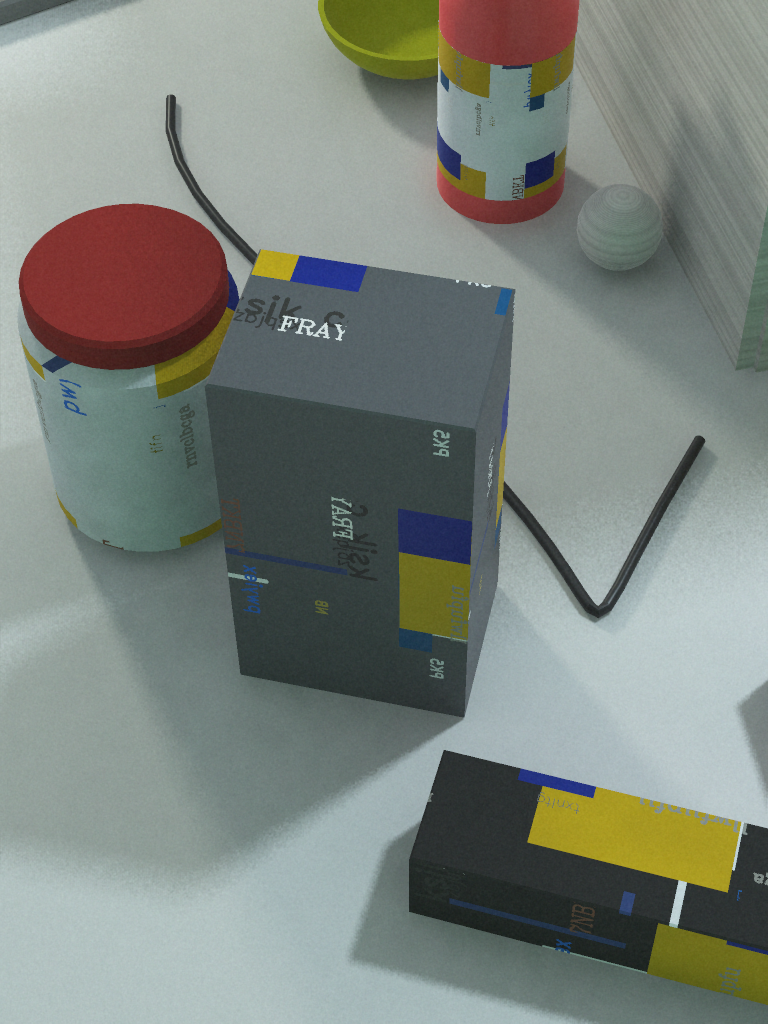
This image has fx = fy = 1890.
In the real world, how wide is the ball at (619, 227)? Tell me briefly. Answer: Something like 3.9 cm.
Compare the depth of the box at (362, 476) and the ball at (619, 227); which is closer to the camera? Tell me briefly. Answer: The box is closer to the camera.
Out of the bowl at (385, 35) and the jar at (128, 370), which is closer in? Tell me briefly. Answer: The jar, by the look of it.
